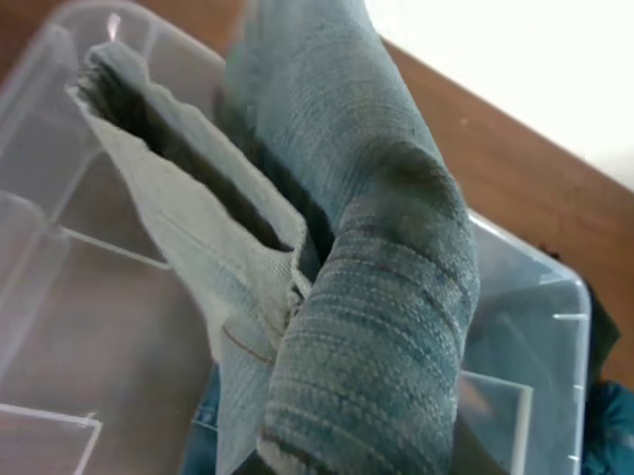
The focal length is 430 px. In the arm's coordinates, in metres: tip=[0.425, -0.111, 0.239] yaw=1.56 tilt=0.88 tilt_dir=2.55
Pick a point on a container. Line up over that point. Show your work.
Container: pixel (81, 354)
Going straight down, the gripper lands at: (175, 358)
Error right in the image ~ -0.055 m
Error up in the image ~ 0.001 m
Image right, in the arm's axes = (cos(yaw), sin(yaw)) = (cos(1.56), sin(1.56)) = (0.011, 1.000)
Image up, in the arm's axes = (-sin(yaw), cos(yaw)) = (-1.000, 0.011)
Move = error right * image right + error up * image up = -0.055 * (0.011, 1.000) + 0.001 * (-1.000, 0.011) = (-0.002, -0.055) m
New position = tip + move = (0.425, -0.111) + (-0.002, -0.055) = (0.423, -0.166) m
Length of the move = sqrt((-0.002)**2 + (-0.055)**2) = 0.055 m
Lined up before moving (within 0.02 m)? 0.055 >= 0.02, so no
